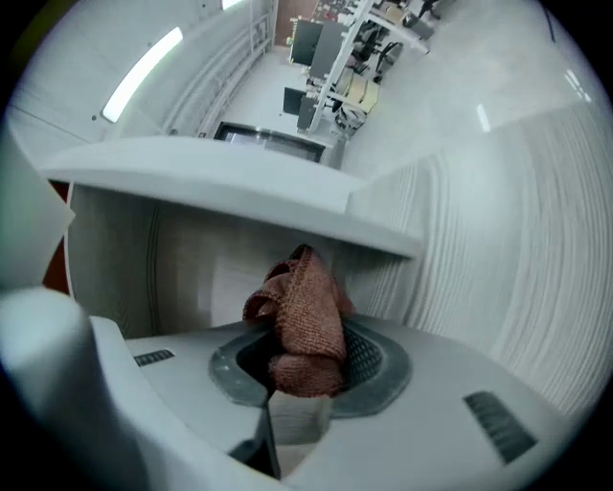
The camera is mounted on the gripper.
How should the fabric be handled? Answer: Grip it firmly so it doesn't slip.
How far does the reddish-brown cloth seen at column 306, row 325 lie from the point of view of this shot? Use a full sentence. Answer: From the viewpoint of this photo, the reddish-brown cloth seen at column 306, row 325 is 3.1 inches away.
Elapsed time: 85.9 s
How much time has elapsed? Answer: 85.9 s
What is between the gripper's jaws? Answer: A bunched reddish-brown cloth.
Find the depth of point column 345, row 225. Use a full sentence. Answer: Point column 345, row 225 is at a depth of 2.8 inches.
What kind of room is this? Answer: It looks like an indoor office or lab with desks, monitors and a pale floor.
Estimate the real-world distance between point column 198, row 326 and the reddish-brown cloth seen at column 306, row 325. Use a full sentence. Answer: A straight line from point column 198, row 326 to the reddish-brown cloth seen at column 306, row 325 would be 8.5 inches long.
